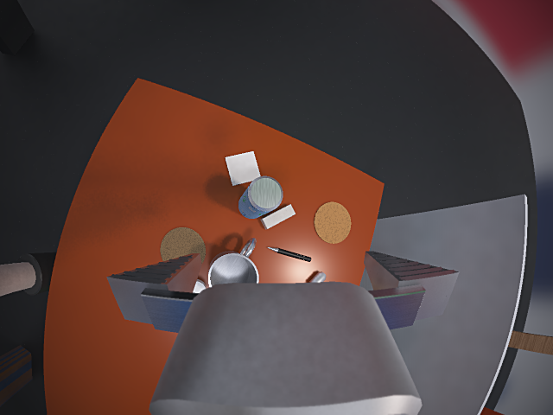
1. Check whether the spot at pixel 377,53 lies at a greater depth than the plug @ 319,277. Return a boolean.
true
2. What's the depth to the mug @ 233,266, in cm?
about 45 cm
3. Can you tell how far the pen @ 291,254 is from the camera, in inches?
about 19 in
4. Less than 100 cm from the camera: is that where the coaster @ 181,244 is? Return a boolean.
true
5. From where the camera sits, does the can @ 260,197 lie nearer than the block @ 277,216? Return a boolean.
true
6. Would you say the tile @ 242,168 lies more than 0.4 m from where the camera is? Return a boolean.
true
